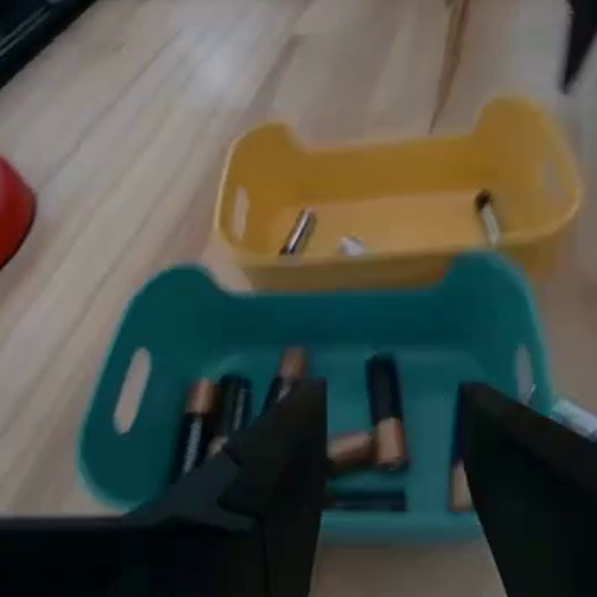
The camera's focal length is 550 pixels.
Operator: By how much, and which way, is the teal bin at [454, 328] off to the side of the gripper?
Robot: For the teal bin at [454, 328]: 0.040 meters right.
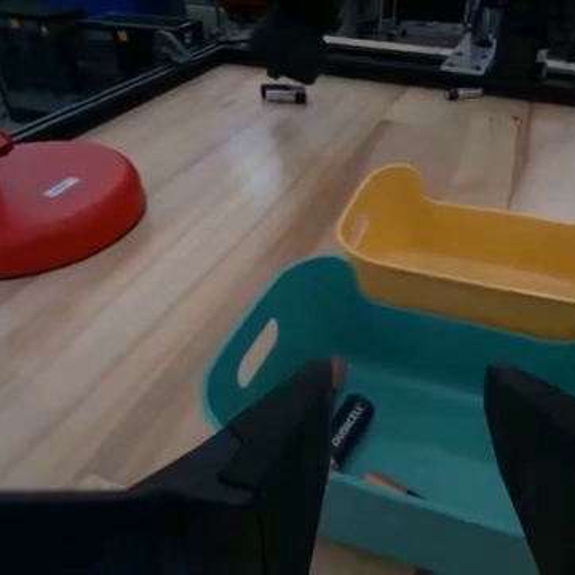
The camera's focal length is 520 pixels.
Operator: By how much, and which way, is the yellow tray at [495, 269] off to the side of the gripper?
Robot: For the yellow tray at [495, 269]: 0.072 meters right.
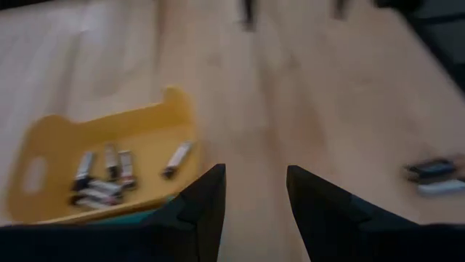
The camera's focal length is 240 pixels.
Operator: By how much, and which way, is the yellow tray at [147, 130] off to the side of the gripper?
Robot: For the yellow tray at [147, 130]: 0.106 meters left.
